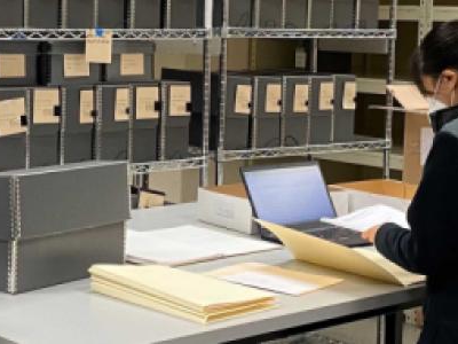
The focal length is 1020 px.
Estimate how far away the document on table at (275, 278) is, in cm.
210.5
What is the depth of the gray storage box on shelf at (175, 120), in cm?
382.4
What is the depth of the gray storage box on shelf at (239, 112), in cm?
405.5
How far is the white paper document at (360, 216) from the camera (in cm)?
258.2
